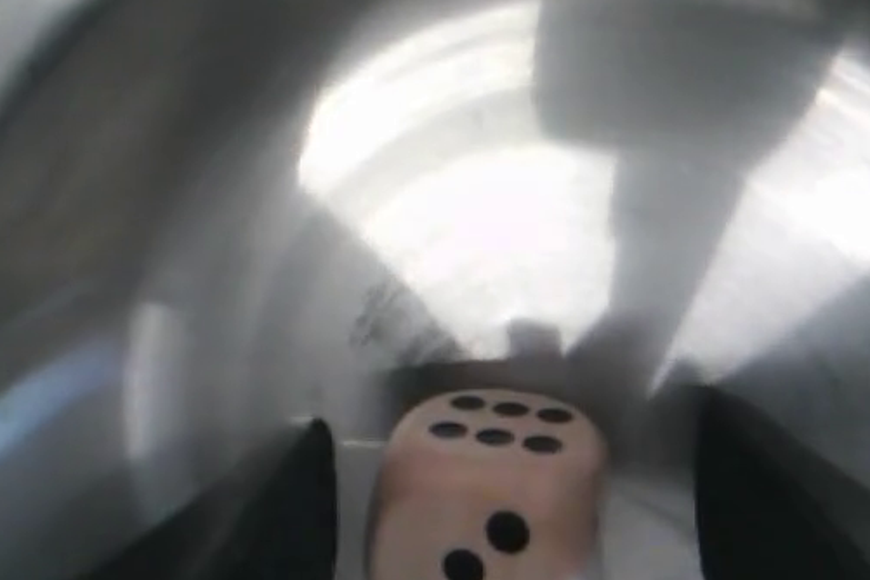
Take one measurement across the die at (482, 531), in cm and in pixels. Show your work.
Physical size ≈ 2.7 cm
Opposite edges: (373, 519), (595, 545)
Size in the image = √((595 - 373)² + (545 - 519)²) = 224 px
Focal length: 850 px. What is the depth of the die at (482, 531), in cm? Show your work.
Depth = focal length · physical size / size in the image = 850 · 2.7 / 224 = 10.2 cm
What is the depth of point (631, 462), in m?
0.133
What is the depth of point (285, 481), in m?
0.096
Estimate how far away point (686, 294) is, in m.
0.126
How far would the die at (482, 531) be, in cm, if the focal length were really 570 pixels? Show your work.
Depth = focal length · physical size / size in the image = 570 · 2.7 / 224 = 6.9 cm
